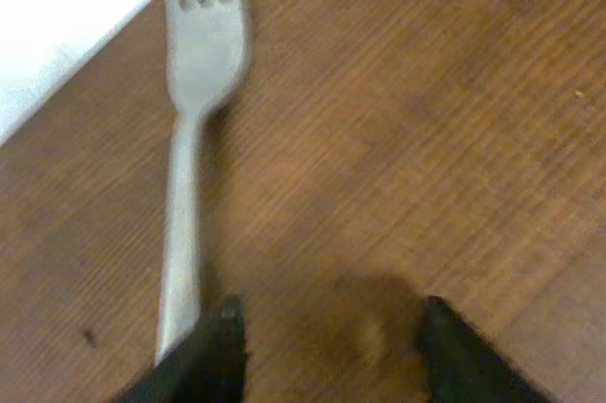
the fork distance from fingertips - 9.6cm
